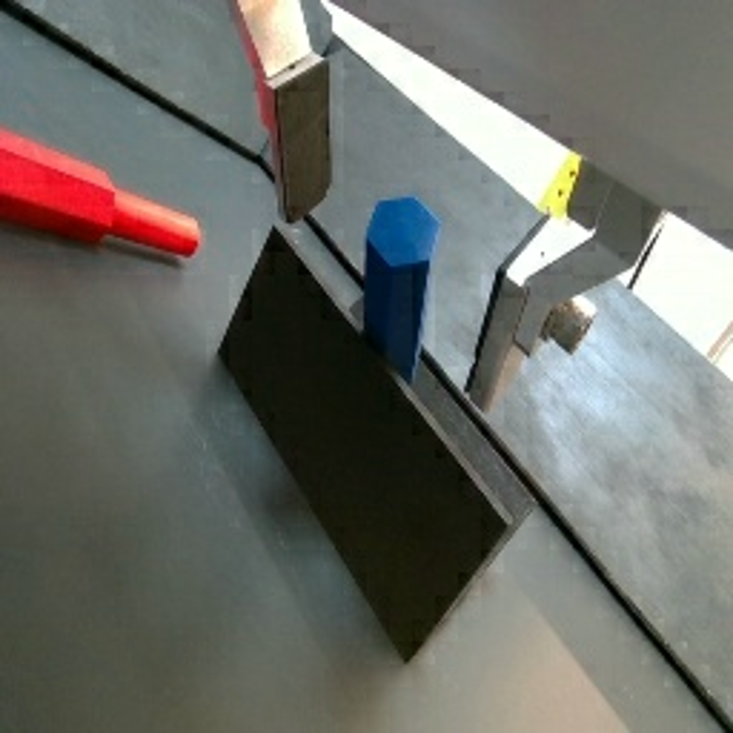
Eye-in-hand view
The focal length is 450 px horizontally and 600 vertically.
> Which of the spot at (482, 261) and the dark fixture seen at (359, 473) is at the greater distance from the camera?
the spot at (482, 261)
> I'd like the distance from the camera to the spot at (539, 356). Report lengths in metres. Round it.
roughly 0.39m
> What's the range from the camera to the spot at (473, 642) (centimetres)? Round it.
roughly 17cm
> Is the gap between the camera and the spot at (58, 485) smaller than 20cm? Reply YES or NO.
YES
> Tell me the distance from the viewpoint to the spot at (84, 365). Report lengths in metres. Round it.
roughly 0.14m
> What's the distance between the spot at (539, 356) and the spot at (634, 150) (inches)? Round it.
roughly 14in
